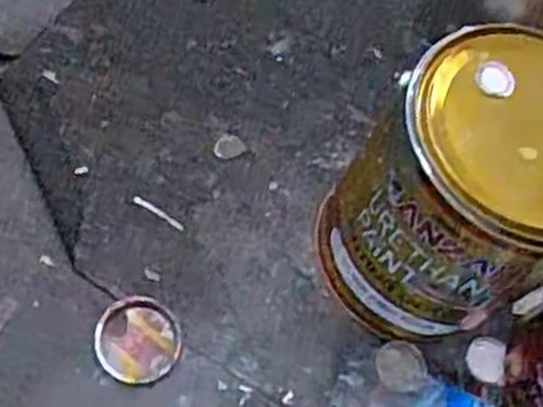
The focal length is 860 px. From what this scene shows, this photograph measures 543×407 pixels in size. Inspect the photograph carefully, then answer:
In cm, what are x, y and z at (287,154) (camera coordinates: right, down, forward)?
(1.4, -4.3, 75.6)

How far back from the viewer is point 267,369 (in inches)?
25.81

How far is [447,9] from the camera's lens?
33.58 inches

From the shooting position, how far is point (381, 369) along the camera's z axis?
665 mm

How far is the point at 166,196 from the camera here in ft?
2.323

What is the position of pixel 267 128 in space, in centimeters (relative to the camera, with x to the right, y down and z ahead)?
(-0.4, -6.8, 76.9)

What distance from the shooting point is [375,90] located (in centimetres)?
78.2

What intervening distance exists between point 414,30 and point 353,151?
0.189 m

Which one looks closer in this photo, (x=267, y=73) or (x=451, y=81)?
(x=451, y=81)

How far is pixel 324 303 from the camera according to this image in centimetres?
68.8

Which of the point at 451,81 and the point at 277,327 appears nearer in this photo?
the point at 451,81

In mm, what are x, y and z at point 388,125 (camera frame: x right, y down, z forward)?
(100, -68, 747)

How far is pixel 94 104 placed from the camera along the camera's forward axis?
74.6 centimetres

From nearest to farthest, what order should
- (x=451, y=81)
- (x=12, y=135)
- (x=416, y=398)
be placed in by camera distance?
(x=451, y=81)
(x=416, y=398)
(x=12, y=135)

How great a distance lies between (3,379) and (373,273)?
282 millimetres

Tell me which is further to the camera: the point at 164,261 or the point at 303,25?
the point at 303,25

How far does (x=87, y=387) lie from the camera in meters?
0.627

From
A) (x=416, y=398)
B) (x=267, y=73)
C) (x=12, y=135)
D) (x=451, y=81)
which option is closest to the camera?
(x=451, y=81)

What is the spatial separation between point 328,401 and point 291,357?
0.137ft

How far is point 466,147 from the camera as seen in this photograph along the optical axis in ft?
1.848

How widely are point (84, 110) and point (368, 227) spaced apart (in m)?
0.283

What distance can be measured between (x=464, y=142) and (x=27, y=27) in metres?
0.428

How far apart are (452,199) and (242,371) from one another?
21.8 centimetres
